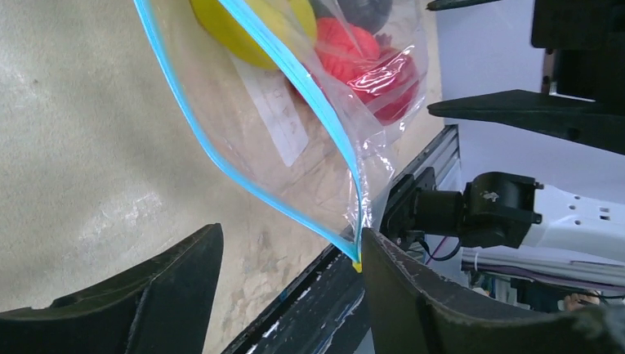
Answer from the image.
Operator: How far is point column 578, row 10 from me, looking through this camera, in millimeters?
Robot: I'd say 201mm.
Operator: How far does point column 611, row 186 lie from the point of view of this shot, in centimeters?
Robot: It's 62.3cm away.
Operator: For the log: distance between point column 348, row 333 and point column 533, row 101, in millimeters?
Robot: About 272mm.
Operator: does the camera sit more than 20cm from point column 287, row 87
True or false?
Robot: True
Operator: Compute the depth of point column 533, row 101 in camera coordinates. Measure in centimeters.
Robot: It's 21.1cm away.
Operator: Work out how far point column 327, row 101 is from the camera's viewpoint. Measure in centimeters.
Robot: Looks like 15.3cm.
